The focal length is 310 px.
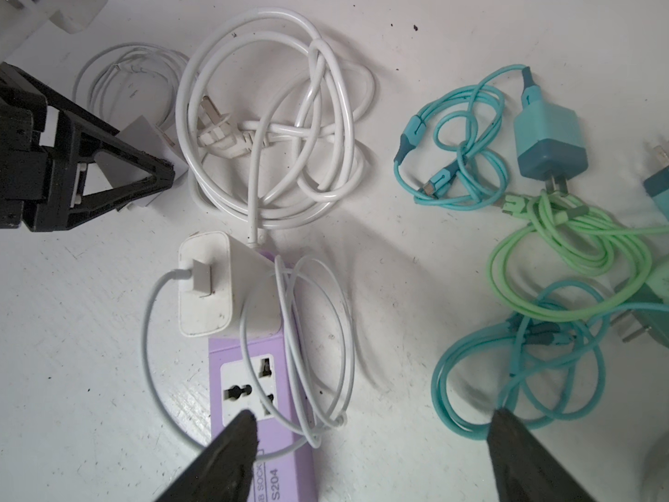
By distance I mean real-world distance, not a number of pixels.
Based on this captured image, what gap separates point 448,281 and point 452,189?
68 millimetres

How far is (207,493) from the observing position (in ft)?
0.235

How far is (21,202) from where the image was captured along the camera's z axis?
0.199 m

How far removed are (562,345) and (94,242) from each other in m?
0.366

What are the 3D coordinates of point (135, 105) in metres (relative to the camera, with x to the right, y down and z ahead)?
(-0.184, -0.129, 0.319)

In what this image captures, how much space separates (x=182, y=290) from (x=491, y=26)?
316mm

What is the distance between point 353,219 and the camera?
243 millimetres

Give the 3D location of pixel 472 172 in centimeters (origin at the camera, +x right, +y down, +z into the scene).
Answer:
(10.7, -5.7, 22.7)

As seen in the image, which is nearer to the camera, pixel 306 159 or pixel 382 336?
pixel 382 336

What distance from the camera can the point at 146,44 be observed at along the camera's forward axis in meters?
0.336

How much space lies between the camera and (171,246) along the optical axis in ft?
0.888

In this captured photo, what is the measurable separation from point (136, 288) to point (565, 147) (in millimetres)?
331

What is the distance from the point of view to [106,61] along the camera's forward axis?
0.342 m

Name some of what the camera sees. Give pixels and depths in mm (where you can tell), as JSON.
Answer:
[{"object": "purple power strip", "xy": [270, 483], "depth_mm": 180}, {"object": "vacant socket", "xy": [247, 387]}, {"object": "charger already seated", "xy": [207, 286], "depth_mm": 152}]

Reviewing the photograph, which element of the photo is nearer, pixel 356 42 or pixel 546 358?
pixel 546 358

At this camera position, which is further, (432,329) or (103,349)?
(103,349)

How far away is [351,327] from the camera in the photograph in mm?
221

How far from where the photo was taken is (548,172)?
0.642 ft
